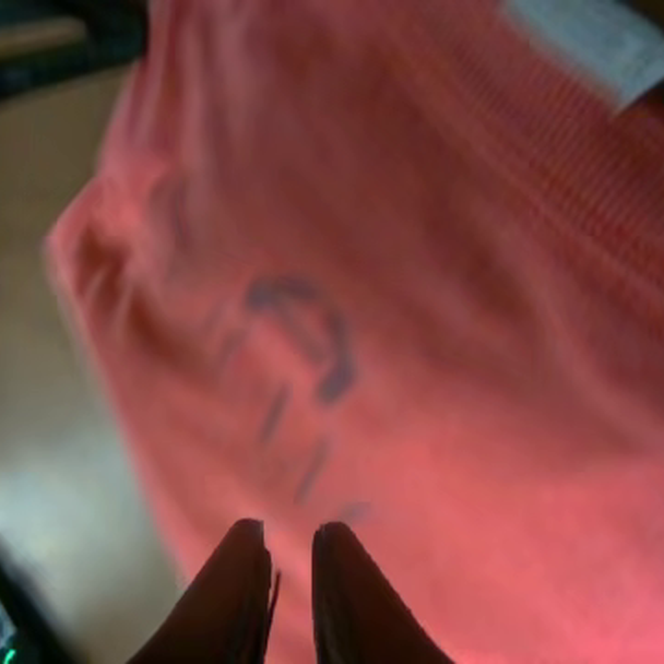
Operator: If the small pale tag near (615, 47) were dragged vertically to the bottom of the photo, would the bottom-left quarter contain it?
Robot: no
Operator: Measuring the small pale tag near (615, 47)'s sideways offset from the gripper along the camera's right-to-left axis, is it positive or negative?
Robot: negative
